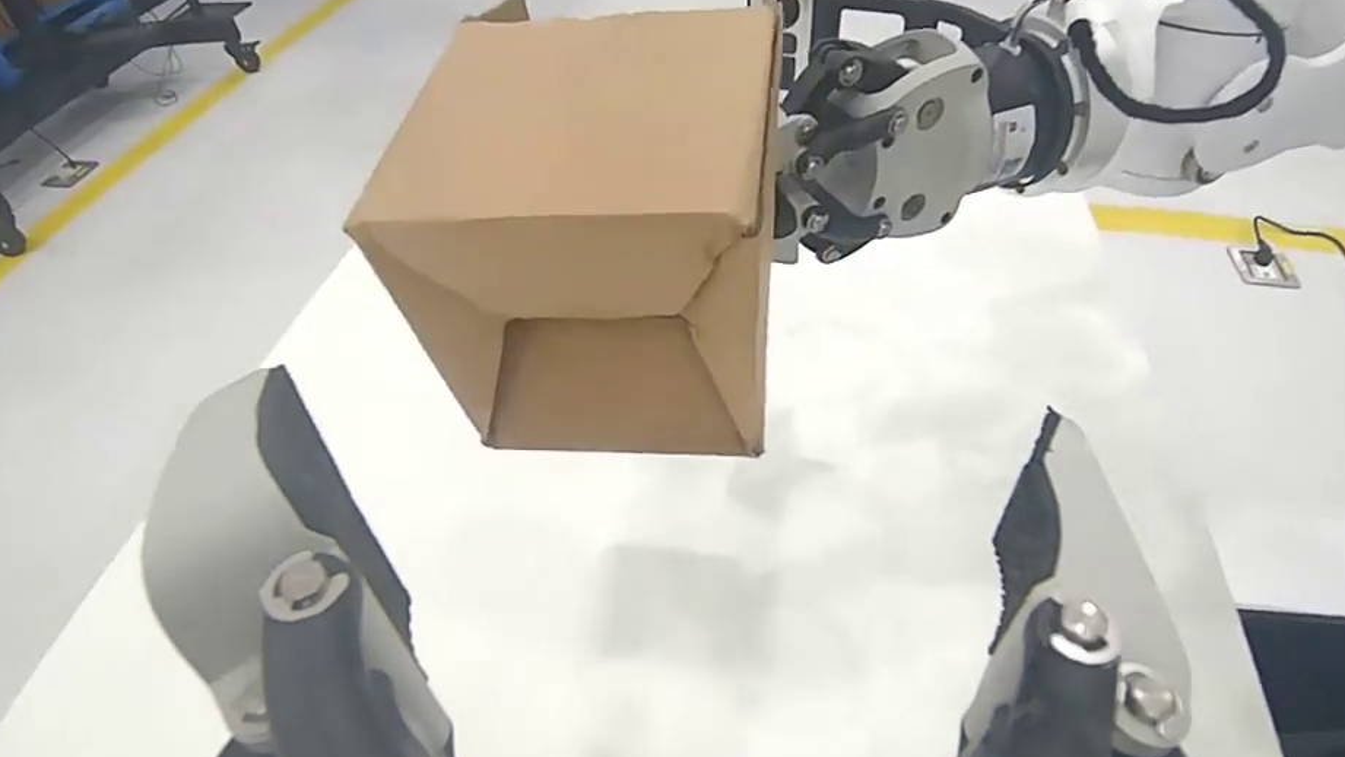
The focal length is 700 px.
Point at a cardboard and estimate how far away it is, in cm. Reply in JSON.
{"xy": [564, 217], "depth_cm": 12.9}
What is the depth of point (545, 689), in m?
0.33
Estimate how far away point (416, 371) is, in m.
0.46
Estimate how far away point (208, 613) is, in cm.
8.1
